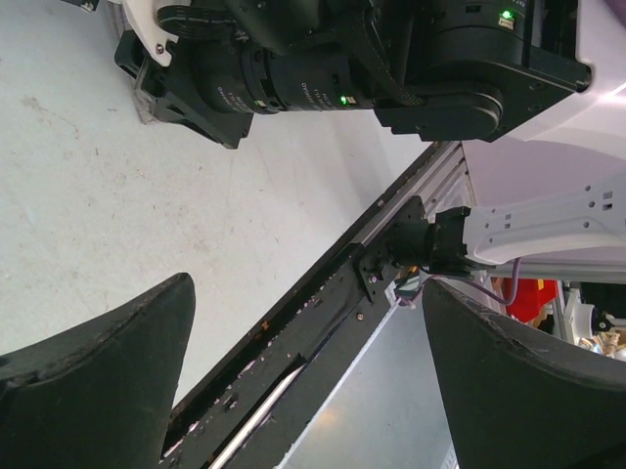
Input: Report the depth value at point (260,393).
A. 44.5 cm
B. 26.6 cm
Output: A
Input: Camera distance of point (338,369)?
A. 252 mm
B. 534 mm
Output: B
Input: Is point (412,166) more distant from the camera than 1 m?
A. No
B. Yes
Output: A
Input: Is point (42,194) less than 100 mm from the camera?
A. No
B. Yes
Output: A
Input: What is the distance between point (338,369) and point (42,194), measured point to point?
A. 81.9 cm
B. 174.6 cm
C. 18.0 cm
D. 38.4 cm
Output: D
